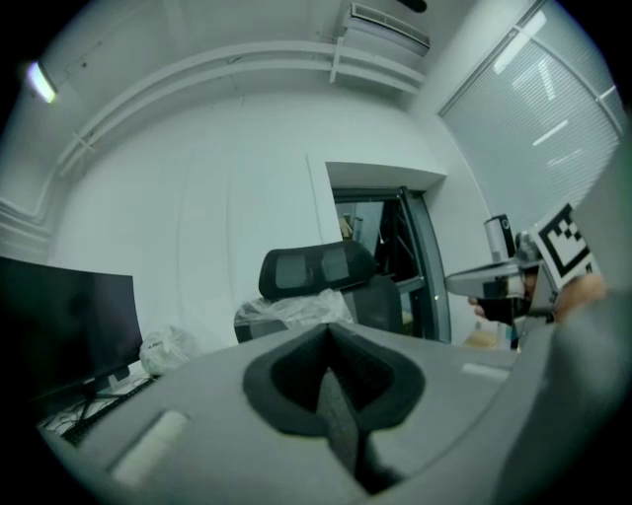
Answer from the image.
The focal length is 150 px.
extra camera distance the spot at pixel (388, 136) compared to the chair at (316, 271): 0.59 meters
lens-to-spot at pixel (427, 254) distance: 1.21 meters
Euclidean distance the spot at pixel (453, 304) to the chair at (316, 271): 1.76 meters
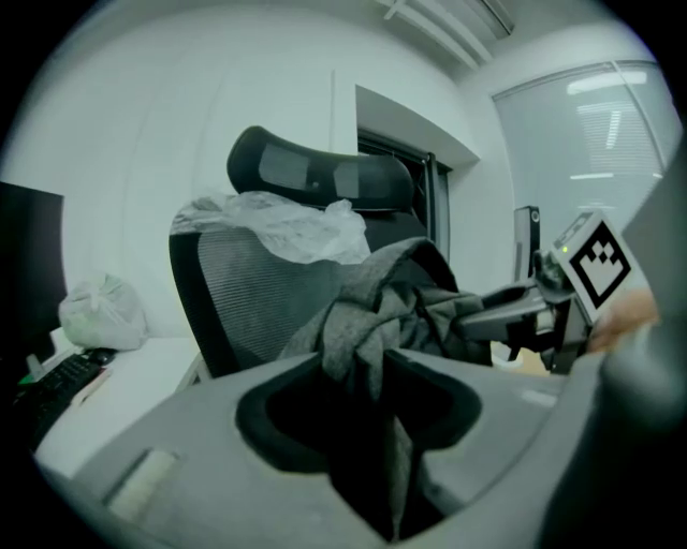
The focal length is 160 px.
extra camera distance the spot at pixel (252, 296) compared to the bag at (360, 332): 0.12 meters
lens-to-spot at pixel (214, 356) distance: 0.18 meters
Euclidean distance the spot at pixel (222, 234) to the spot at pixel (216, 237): 0.01 meters
